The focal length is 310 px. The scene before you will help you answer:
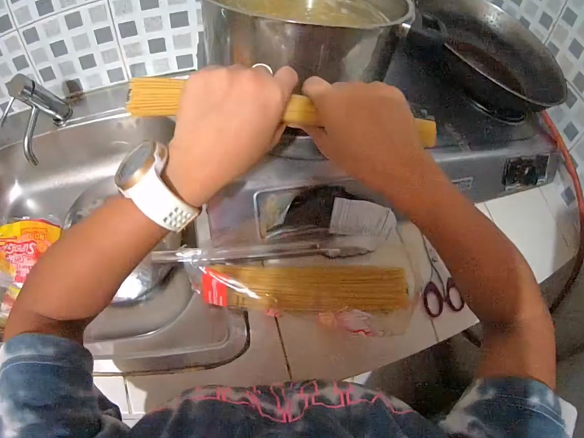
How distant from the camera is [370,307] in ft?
1.244

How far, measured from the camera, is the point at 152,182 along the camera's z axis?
0.582ft

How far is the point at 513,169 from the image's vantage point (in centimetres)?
45.8

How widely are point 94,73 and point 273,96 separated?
20.59 inches

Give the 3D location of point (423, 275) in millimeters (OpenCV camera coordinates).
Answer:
(184, 82, 410)

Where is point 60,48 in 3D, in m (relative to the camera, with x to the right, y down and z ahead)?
(-0.438, -0.311, 0.403)

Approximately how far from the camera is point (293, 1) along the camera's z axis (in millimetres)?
370

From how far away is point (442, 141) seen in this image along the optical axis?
420 mm

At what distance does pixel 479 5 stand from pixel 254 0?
1.764 ft

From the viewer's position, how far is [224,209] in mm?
370

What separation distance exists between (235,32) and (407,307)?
40.1 centimetres

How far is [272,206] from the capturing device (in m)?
0.371

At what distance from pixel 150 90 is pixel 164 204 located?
0.098 meters

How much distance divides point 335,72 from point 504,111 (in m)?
0.377

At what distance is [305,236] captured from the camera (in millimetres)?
394

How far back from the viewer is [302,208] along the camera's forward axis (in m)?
0.376

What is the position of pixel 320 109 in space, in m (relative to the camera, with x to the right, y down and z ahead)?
(0.021, -0.080, 0.221)
